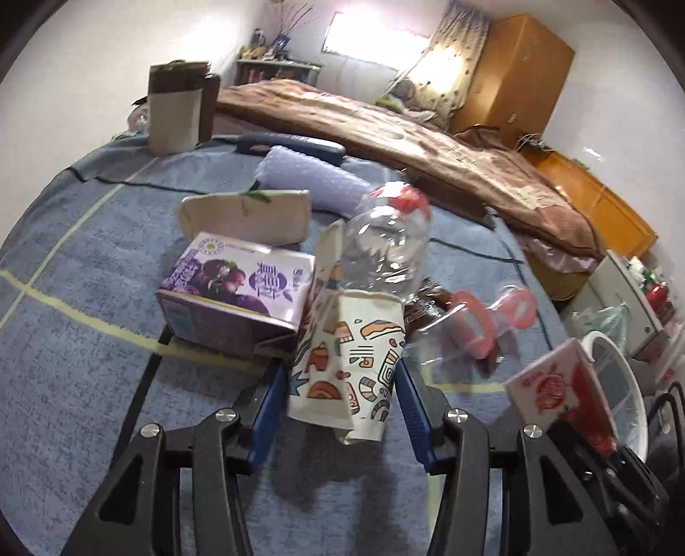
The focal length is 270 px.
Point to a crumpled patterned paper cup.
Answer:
(348, 364)

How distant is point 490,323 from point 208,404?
0.17 metres

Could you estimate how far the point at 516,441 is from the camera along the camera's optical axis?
0.06 m

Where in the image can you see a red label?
(402, 198)

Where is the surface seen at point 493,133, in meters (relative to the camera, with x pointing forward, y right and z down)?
(1.669, 1.202, -1.180)

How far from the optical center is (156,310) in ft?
0.43

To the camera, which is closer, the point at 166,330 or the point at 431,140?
the point at 166,330

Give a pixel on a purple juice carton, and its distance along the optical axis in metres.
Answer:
[235,291], 0.111 metres

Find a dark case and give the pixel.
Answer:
[292, 143]

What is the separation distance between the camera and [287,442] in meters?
0.10

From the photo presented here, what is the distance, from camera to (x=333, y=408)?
0.09m

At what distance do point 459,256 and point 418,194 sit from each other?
0.10 meters

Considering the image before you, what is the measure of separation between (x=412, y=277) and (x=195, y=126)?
315mm

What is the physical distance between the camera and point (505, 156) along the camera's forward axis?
1.49 metres

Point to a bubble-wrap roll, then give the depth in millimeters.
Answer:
(309,182), 235 millimeters

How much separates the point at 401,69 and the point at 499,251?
2674mm

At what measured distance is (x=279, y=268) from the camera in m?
0.13

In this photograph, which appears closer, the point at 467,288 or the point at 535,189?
the point at 467,288

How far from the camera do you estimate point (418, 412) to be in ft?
0.26

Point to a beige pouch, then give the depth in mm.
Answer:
(248, 212), 161 mm

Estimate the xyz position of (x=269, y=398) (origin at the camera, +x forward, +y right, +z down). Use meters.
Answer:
(0.085, -0.026, 0.042)

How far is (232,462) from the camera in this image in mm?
59

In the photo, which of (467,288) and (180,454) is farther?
(467,288)
